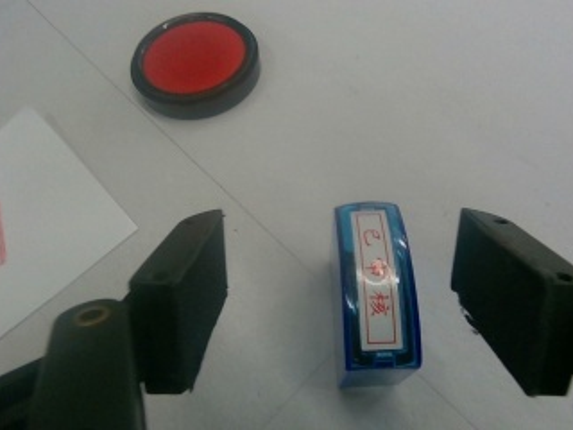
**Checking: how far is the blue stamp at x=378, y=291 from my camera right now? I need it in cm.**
Somewhere near 9.8 centimetres.

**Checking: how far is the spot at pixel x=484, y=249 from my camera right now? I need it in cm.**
Somewhere near 8.5 centimetres.

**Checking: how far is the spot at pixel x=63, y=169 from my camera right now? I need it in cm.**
Somewhere near 19.9 centimetres.

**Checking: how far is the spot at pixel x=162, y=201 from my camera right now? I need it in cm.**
Somewhere near 18.5 centimetres.

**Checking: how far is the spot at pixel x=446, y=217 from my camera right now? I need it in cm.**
Somewhere near 16.7 centimetres.

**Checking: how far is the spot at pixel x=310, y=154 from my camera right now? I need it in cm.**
Somewhere near 18.9 centimetres.

